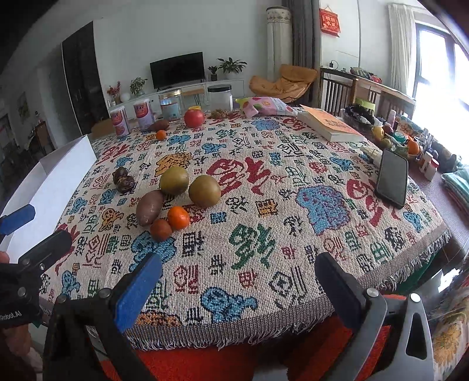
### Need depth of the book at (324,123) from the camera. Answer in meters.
0.441

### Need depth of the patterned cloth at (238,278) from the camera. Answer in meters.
0.195

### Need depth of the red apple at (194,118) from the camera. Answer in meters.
0.510

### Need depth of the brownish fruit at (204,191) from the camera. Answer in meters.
0.254

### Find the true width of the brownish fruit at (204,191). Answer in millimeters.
47

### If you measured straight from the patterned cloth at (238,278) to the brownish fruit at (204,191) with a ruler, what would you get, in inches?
5.1

